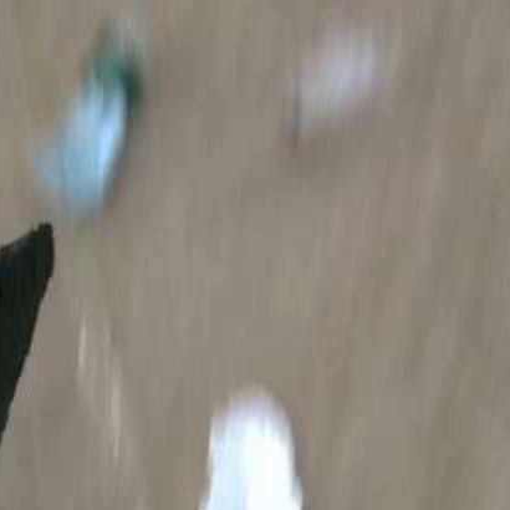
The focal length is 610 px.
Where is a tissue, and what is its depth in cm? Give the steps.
Position in the image: (253, 503)
Endpoints: (199, 506), (302, 502)
Apparent span = √((302 − 199)² + (506 − 502)²) = 103 px
Actual span ≈ 8.5 cm
Distance from the camera = focal length × actual span ÷ apparent span = 610 × 8.5 ÷ 103 = 50.3 cm
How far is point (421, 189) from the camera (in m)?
0.53
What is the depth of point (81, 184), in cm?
65.6
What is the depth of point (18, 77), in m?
0.77
